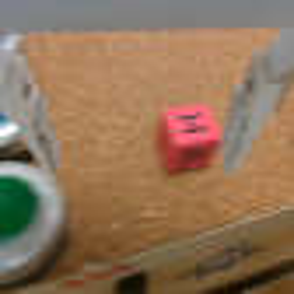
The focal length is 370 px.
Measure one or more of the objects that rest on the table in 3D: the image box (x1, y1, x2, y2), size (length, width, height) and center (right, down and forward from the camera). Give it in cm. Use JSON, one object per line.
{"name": "red letter cube", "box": [158, 105, 220, 172], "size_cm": [3.7, 3.4, 3.6], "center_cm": [2.9, -0.5, 27.1]}

